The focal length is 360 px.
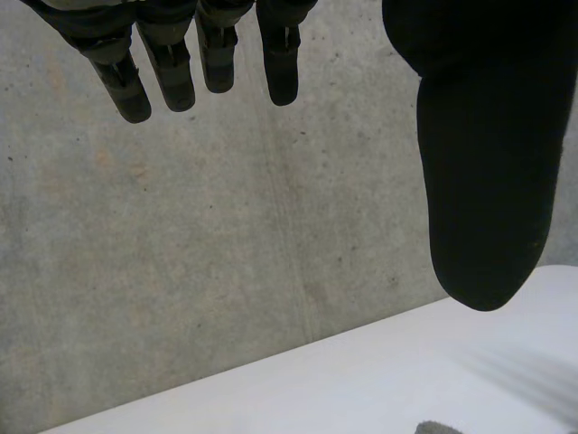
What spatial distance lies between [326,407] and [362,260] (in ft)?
1.078

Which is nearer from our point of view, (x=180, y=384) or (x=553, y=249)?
(x=180, y=384)

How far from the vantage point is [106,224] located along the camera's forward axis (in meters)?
0.632

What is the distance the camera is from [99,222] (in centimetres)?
62.9

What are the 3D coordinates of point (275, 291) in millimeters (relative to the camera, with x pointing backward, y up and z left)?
(-713, -144, 30)

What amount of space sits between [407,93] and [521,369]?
22.52 inches

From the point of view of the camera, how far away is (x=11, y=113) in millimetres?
593

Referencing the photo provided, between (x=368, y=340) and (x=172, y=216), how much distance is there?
442mm

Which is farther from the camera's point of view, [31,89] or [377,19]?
[377,19]

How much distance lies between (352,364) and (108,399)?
443 millimetres

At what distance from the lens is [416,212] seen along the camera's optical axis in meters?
0.793

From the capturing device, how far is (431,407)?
466 mm

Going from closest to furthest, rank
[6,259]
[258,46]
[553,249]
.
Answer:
[6,259], [258,46], [553,249]

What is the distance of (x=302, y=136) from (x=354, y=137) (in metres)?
0.116

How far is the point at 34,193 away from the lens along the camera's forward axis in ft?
1.979

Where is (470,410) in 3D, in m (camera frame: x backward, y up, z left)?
(-0.448, -0.244, -0.230)

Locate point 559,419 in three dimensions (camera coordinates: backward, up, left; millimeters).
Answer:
(-415, -234, -317)

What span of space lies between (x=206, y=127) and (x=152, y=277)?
29.9cm

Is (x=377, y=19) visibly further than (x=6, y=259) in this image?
Yes

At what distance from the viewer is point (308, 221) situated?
0.729 metres

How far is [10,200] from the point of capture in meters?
0.594

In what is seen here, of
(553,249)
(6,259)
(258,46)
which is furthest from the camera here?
(553,249)

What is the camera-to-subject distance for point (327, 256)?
740 mm
